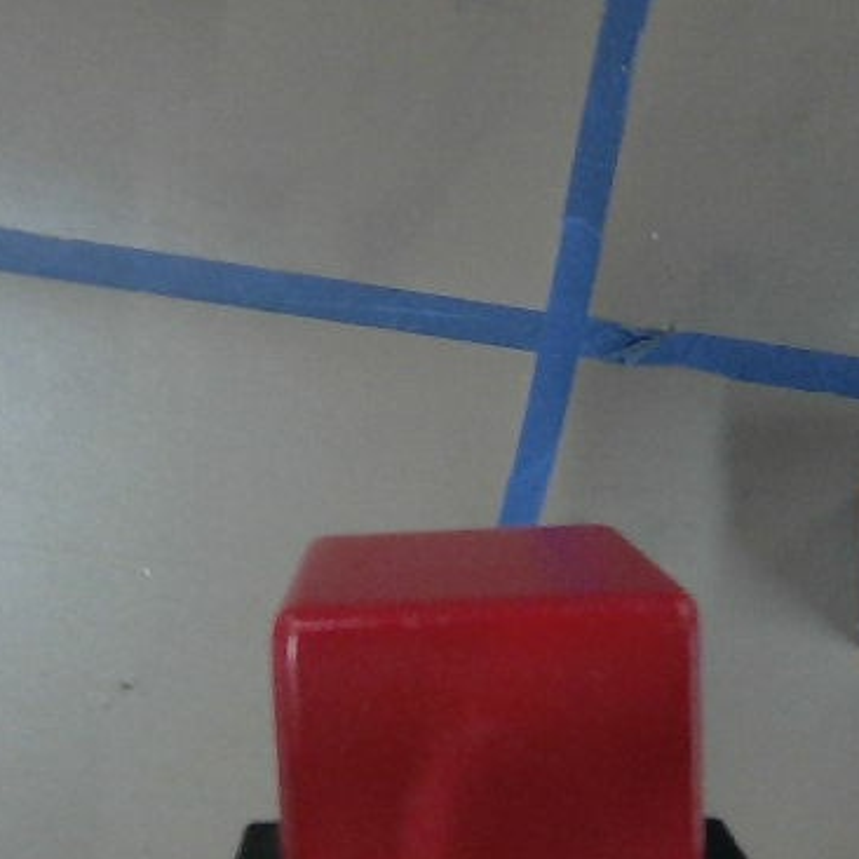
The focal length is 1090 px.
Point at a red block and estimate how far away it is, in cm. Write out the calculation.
Location: (487, 691)
Endpoints: (283, 774), (698, 756)
Size in the image = sqrt((698 - 283)**2 + (774 - 756)**2) = 415 px
True size ~ 4.9 cm
Distance from the camera = focal length * true size / size in the image = 1090 * 4.9 / 415 = 12.9 cm
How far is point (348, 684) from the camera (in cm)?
12.7
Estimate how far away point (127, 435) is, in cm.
26.6
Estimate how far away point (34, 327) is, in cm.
25.7
